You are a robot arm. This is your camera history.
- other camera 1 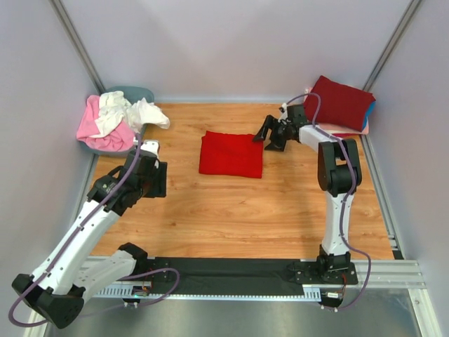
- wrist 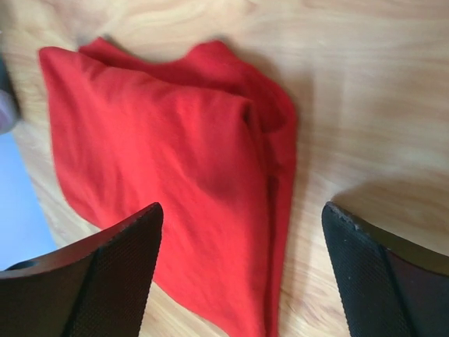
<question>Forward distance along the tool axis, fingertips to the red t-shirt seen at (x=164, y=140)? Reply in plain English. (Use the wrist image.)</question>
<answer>Close to 3.8 centimeters.</answer>
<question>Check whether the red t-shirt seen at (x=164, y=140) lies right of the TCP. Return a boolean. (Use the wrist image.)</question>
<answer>False</answer>
